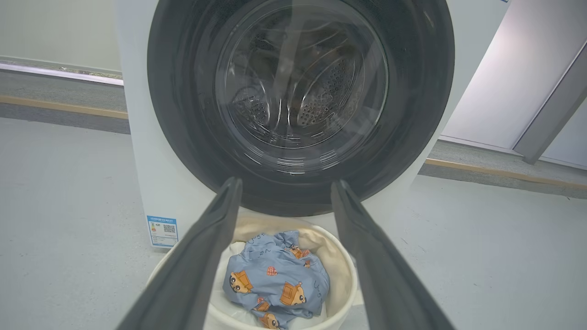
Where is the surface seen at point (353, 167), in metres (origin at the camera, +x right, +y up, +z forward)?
(0.123, -0.016, 0.453)

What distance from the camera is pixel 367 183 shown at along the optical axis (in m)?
0.455

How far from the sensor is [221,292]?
1.452ft

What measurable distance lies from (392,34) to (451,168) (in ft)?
4.297

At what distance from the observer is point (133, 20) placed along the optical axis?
1.042ft

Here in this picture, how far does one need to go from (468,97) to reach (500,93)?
209mm

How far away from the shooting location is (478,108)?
4.671 feet

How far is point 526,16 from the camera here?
44.63 inches

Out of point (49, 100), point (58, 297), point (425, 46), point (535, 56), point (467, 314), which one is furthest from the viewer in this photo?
point (535, 56)

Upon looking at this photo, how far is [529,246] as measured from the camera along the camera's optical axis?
3.132ft

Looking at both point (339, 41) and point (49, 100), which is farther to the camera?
point (49, 100)

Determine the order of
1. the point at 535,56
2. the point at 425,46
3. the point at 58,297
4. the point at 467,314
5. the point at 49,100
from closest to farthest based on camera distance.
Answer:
the point at 425,46, the point at 58,297, the point at 467,314, the point at 49,100, the point at 535,56

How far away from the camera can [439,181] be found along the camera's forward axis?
1324 mm

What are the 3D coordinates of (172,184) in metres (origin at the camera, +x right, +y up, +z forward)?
(-0.250, -0.054, 0.476)

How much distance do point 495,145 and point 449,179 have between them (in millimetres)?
572

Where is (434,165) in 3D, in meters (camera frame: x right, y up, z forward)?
(0.841, -0.039, 1.328)

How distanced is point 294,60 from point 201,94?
173 mm

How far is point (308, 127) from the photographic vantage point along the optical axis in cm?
47.3

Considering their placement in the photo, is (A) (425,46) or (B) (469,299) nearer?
(A) (425,46)

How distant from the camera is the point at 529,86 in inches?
52.81

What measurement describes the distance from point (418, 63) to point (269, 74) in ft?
0.820

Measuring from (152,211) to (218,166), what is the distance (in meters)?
0.224
